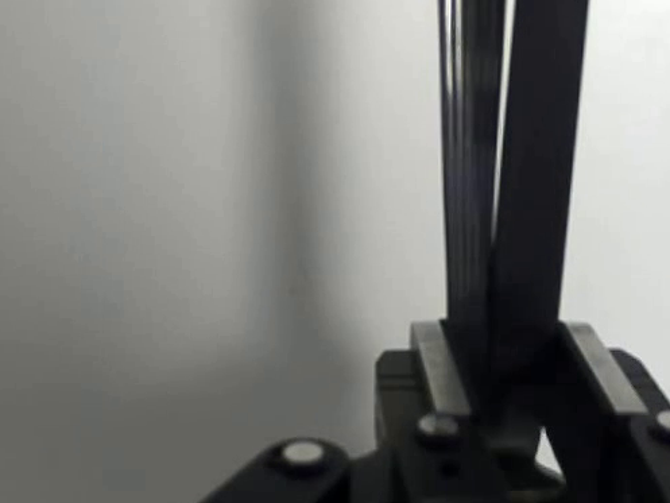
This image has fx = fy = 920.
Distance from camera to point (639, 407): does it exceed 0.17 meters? No
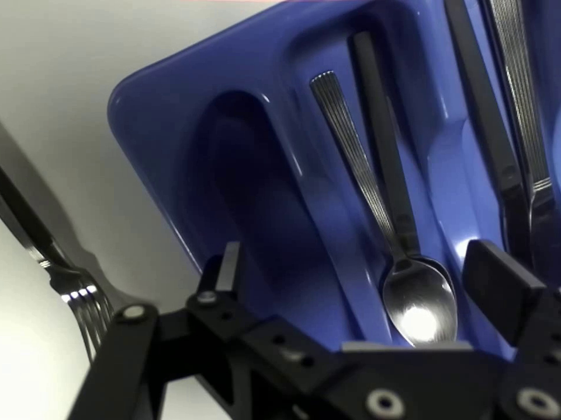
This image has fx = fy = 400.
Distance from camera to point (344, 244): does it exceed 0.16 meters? Yes
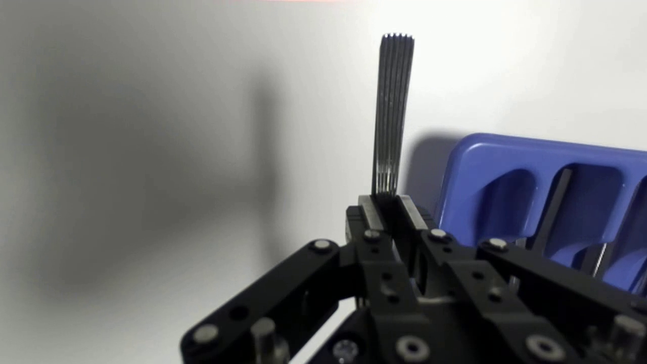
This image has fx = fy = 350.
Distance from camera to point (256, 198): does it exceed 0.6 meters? No
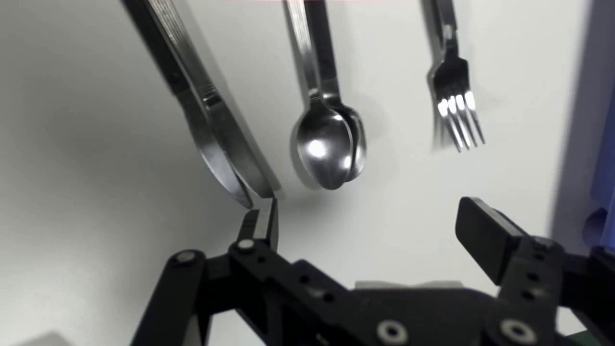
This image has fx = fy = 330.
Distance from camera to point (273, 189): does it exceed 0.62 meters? No
